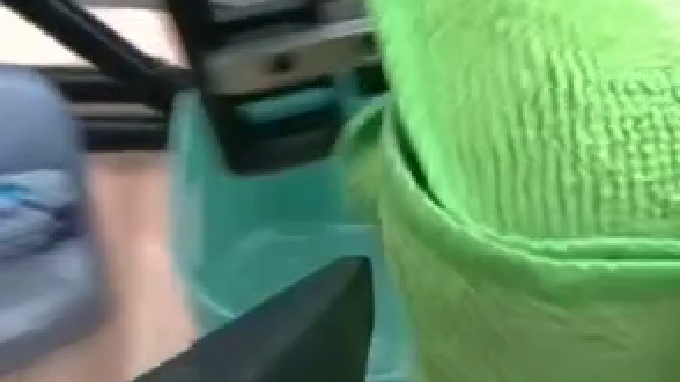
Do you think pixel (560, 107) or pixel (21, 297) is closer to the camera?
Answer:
Pixel (560, 107).
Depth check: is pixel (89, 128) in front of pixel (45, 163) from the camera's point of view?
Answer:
No.
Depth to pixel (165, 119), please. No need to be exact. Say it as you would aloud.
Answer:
Fifty-three centimetres.
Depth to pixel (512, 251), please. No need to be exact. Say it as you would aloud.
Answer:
Nine centimetres.
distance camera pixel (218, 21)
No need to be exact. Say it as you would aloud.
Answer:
Eighteen centimetres.
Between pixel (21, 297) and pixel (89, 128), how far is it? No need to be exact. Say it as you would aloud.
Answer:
Seventeen centimetres.
